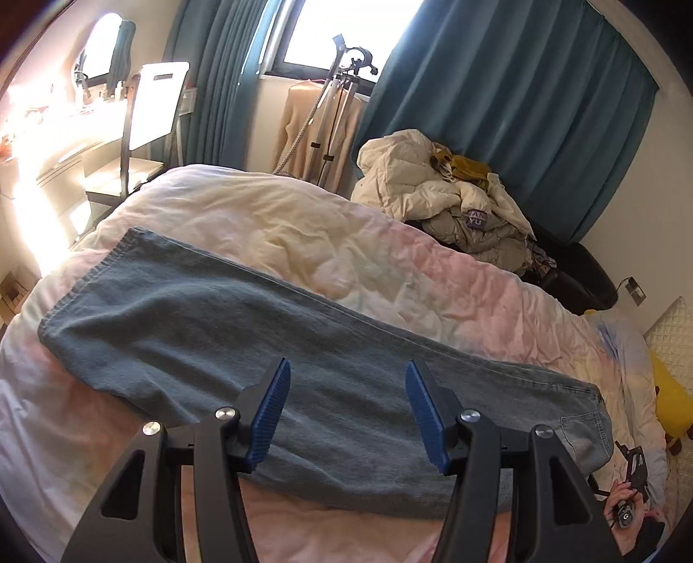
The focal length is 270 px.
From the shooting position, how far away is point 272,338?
0.899ft

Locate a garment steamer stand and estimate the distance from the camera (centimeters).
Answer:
(342, 87), 93.8 centimeters

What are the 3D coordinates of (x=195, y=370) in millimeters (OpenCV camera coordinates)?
(-140, 69, 213)

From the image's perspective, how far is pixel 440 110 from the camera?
1071 millimetres

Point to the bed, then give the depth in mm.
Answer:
(390, 268), 455 mm

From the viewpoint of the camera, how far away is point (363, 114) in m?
1.138

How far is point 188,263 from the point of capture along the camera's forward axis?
28.9cm

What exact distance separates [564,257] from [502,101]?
1.133 m

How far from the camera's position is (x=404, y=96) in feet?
3.456

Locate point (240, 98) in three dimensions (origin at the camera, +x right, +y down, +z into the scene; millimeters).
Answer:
(-585, -1100, 1086)

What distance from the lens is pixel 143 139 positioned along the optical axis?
673mm

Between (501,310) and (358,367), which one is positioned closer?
(358,367)

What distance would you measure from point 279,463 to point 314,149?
4.574 ft

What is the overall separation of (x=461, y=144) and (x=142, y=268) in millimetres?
1516

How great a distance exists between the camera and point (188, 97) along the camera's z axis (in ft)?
3.146

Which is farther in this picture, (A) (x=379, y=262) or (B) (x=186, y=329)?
(A) (x=379, y=262)

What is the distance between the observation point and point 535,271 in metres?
1.172

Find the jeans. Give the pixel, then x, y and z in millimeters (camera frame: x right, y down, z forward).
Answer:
[277,346], at (-72, 53, 271)

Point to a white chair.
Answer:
[151,108]

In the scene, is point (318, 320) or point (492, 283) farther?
point (492, 283)

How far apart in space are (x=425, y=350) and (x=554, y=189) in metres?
1.672
